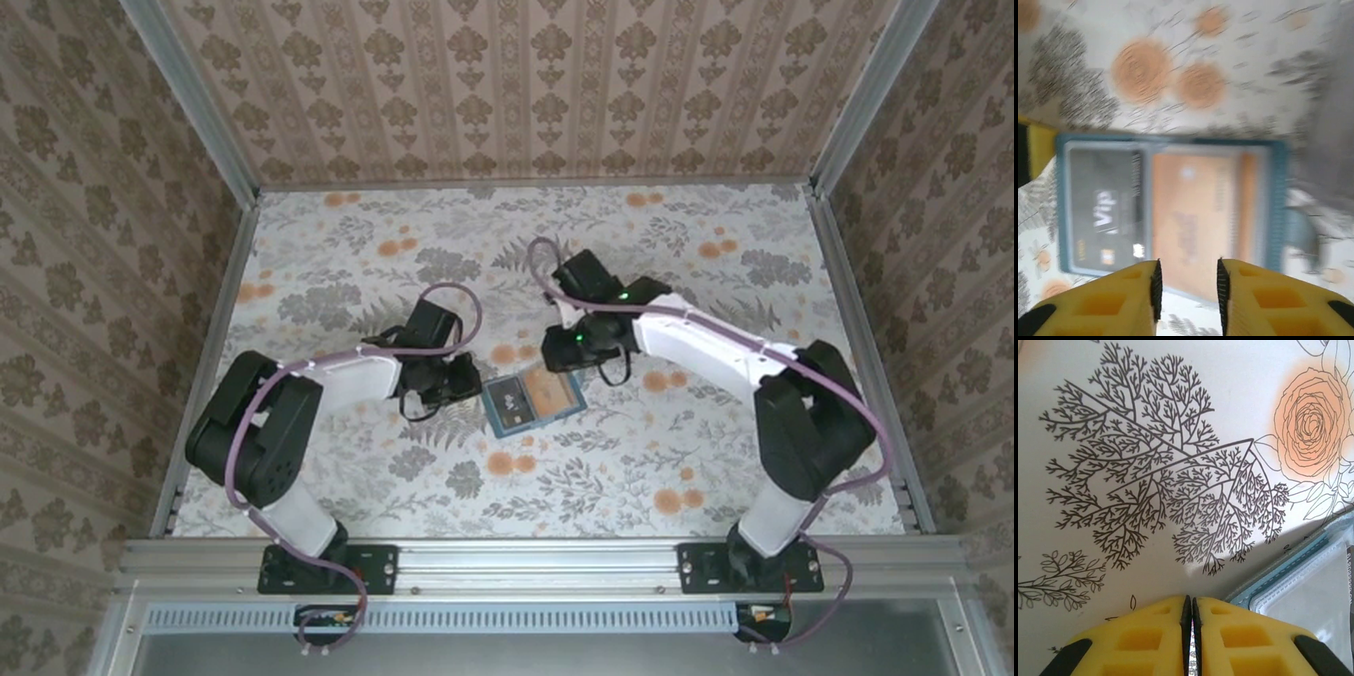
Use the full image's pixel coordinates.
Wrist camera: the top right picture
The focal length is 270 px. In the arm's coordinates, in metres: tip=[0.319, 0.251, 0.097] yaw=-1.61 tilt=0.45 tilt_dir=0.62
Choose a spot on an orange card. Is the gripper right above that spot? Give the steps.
Orange card: at (1202, 210)
Where the gripper would land: (1222, 218)
Offset right in the picture ~ -0.012 m
Offset up in the picture ~ 0.005 m
Picture right, in the arm's axes = (cos(yaw), sin(yaw)) = (cos(-1.61), sin(-1.61)) = (-0.039, -0.999)
Picture up, in the arm's axes = (-sin(yaw), cos(yaw)) = (0.999, -0.039)
Move = offset right * picture right + offset up * picture up = -0.012 * (-0.039, -0.999) + 0.005 * (0.999, -0.039) = (0.005, 0.012) m
Goal = tip + move = (0.319, 0.251) + (0.005, 0.012) = (0.324, 0.263) m
Length of the move = sqrt(0.005**2 + 0.012**2) = 0.013 m
Lined up (within 0.02 m)? 0.013 < 0.02, so yes
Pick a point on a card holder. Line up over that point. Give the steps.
Card holder: at (1171, 210)
Where the gripper would land: (1222, 218)
Offset right in the picture ~ -0.033 m
Offset up in the picture ~ 0.003 m
Picture right, in the arm's axes = (cos(yaw), sin(yaw)) = (cos(-1.61), sin(-1.61)) = (-0.039, -0.999)
Picture up, in the arm's axes = (-sin(yaw), cos(yaw)) = (0.999, -0.039)
Move = offset right * picture right + offset up * picture up = -0.033 * (-0.039, -0.999) + 0.003 * (0.999, -0.039) = (0.004, 0.033) m
Goal = tip + move = (0.319, 0.251) + (0.004, 0.033) = (0.323, 0.284) m
Length of the move = sqrt(0.004**2 + 0.033**2) = 0.033 m
Lined up before moving (within 0.02 m)? 0.033 >= 0.02, so no
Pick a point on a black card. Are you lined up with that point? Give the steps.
Black card: at (1105, 210)
Where the gripper would land: (1222, 218)
Offset right in the picture ~ -0.082 m
Offset up in the picture ~ 0.000 m
Picture right, in the arm's axes = (cos(yaw), sin(yaw)) = (cos(-1.61), sin(-1.61)) = (-0.039, -0.999)
Picture up, in the arm's axes = (-sin(yaw), cos(yaw)) = (0.999, -0.039)
Move = offset right * picture right + offset up * picture up = -0.082 * (-0.039, -0.999) + 0.000 * (0.999, -0.039) = (0.003, 0.082) m
Goal = tip + move = (0.319, 0.251) + (0.003, 0.082) = (0.322, 0.333) m
Length of the move = sqrt(0.003**2 + 0.082**2) = 0.082 m
Lined up (within 0.02 m)? 0.082 >= 0.02, so no
